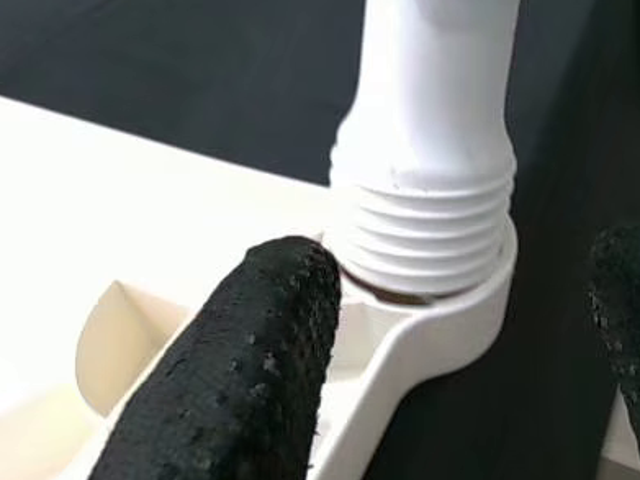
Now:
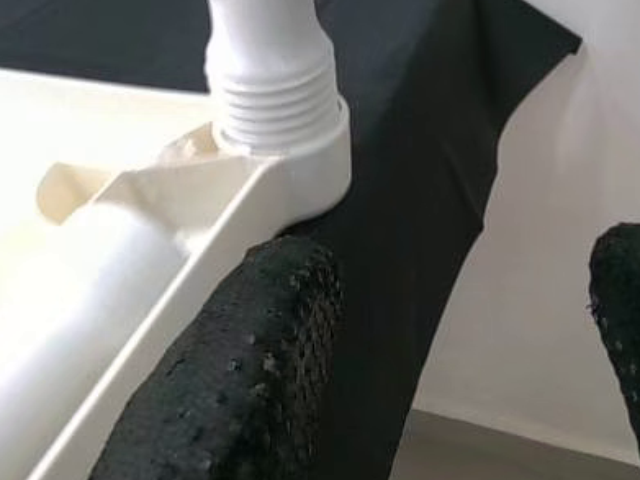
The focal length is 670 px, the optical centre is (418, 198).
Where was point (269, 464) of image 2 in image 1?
on the gripper
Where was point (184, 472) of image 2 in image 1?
on the gripper
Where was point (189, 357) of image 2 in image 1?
on the gripper
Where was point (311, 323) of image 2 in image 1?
on the gripper
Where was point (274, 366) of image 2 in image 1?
on the gripper
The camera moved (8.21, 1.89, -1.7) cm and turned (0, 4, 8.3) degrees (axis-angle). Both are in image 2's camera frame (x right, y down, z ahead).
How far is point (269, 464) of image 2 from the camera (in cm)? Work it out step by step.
In image 1: it moves with the camera, so can't triangulate
Estimated depth ~ 6.1 cm
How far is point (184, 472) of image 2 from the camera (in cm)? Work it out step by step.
In image 1: it moves with the camera, so can't triangulate
Estimated depth ~ 5.7 cm
